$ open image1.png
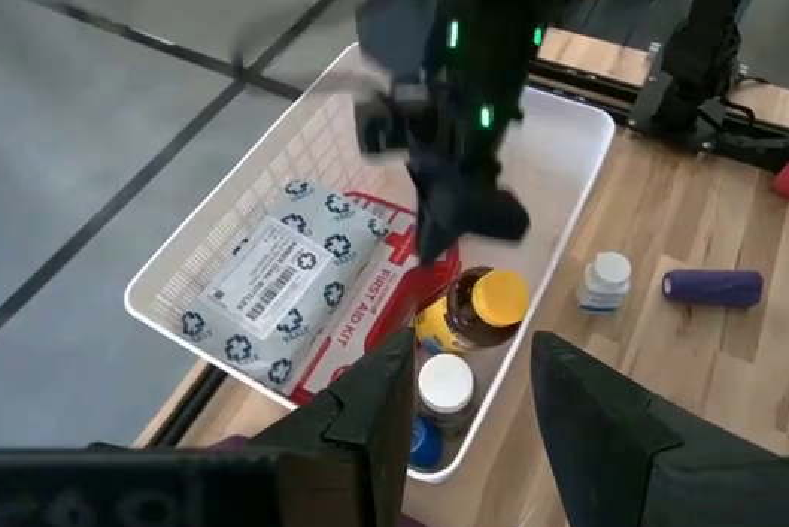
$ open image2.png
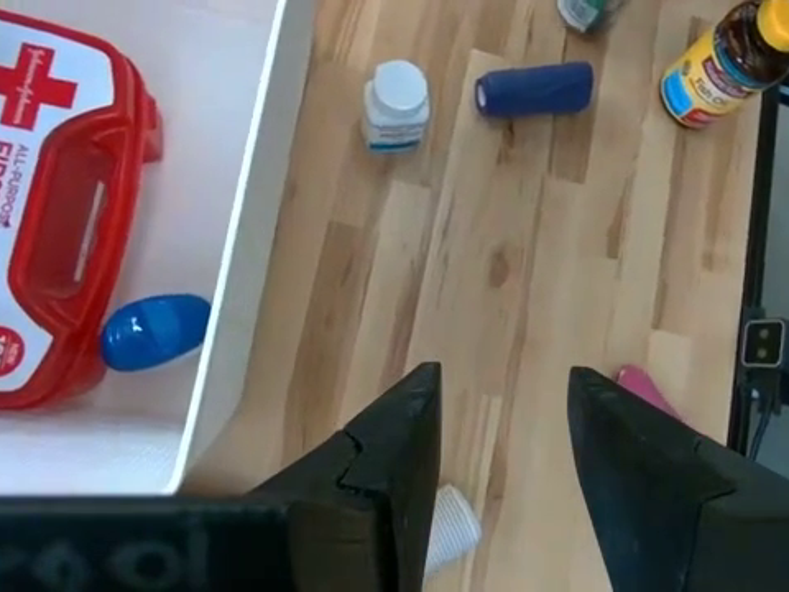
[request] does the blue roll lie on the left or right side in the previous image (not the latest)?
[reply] right
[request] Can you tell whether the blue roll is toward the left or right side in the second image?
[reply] right
